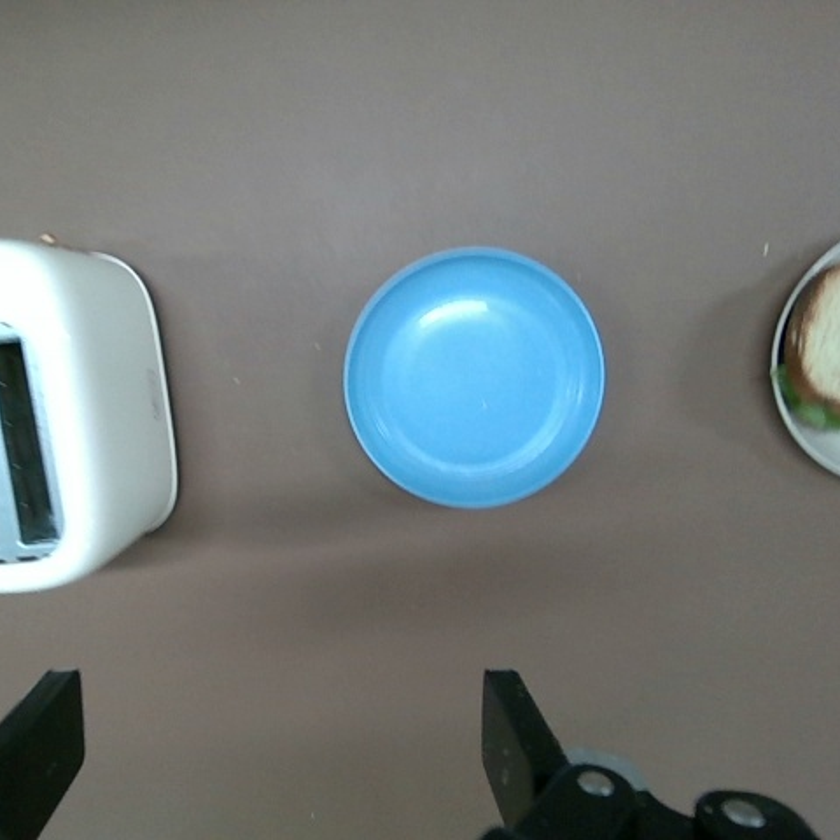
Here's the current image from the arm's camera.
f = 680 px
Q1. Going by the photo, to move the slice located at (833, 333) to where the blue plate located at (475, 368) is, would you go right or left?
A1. left

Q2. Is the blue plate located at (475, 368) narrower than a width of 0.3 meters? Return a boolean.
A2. true

